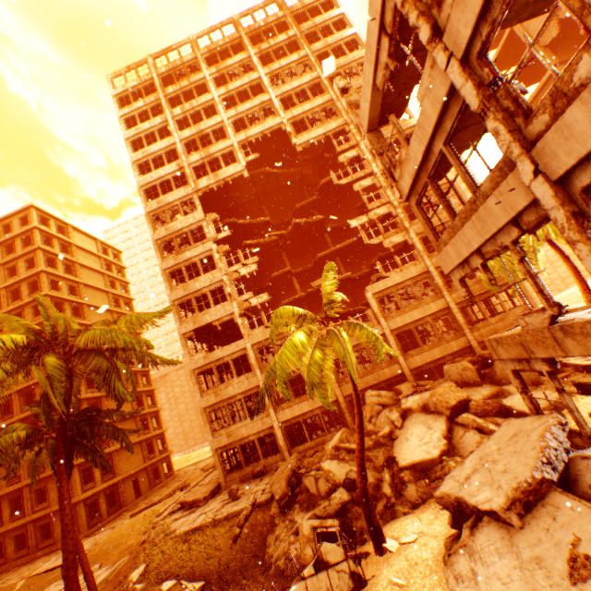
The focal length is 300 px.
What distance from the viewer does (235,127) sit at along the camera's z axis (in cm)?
2811

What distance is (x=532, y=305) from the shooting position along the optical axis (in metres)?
20.6

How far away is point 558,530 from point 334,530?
6.58 metres

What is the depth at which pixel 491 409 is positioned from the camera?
1324cm

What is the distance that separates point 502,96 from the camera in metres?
5.30

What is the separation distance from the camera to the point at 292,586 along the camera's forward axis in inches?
275

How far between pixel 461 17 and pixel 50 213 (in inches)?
1884

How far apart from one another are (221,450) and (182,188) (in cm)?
2245

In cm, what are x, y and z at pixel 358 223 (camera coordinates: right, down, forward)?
(515, -590, 2405)

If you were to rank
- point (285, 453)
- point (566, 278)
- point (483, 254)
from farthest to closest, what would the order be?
point (566, 278) → point (285, 453) → point (483, 254)

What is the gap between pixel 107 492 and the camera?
99.0 ft

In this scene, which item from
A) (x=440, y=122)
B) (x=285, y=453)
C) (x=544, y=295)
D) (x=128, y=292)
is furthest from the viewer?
(x=128, y=292)

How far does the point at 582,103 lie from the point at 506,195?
6.75 ft

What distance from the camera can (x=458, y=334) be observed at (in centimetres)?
2100

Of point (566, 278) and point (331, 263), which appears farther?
point (566, 278)

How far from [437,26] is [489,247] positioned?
4878 millimetres

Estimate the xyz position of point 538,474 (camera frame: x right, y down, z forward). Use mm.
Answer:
(4815, 3536, 5848)

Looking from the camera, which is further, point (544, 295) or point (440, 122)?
point (440, 122)

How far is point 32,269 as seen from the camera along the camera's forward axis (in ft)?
111

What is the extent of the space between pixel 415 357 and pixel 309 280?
54.2 feet

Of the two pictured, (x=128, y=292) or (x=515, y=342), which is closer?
(x=515, y=342)

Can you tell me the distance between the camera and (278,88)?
28359mm

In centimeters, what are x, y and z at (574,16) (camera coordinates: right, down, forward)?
(366, -366, 387)
